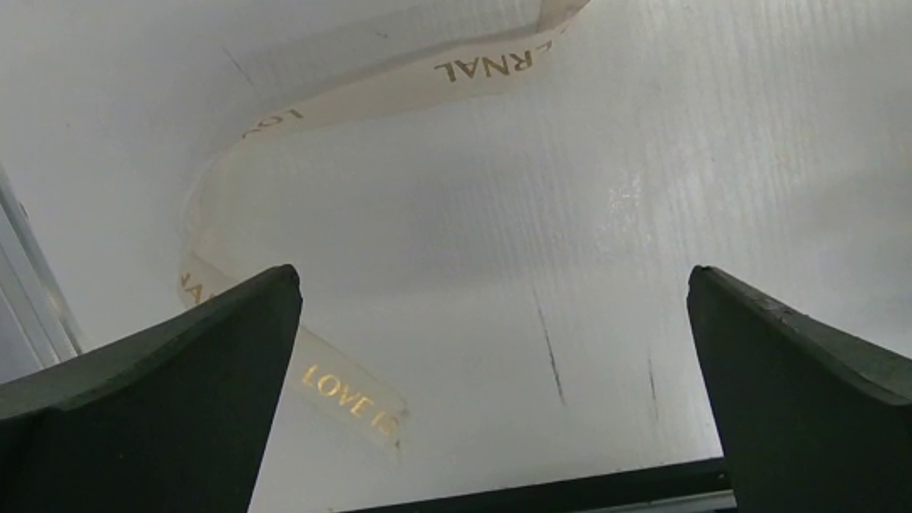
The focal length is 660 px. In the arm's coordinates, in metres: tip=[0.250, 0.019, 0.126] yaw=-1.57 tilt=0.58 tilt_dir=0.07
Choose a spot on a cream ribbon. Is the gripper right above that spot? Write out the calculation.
Cream ribbon: at (492, 64)
Spot straight below the gripper: (507, 160)
Offset right in the image: about -0.006 m
Offset up in the image: about 0.038 m
Image right, in the arm's axes = (cos(yaw), sin(yaw)) = (cos(-1.57), sin(-1.57)) = (0.001, -1.000)
Image up, in the arm's axes = (-sin(yaw), cos(yaw)) = (1.000, 0.001)
Move = offset right * image right + offset up * image up = -0.006 * (0.001, -1.000) + 0.038 * (1.000, 0.001) = (0.038, 0.006) m
Goal = tip + move = (0.250, 0.019) + (0.038, 0.006) = (0.288, 0.025) m
Length of the move = sqrt(0.038^2 + 0.006^2) = 0.038 m
Lined up (within 0.02 m)? 0.038 >= 0.02, so no
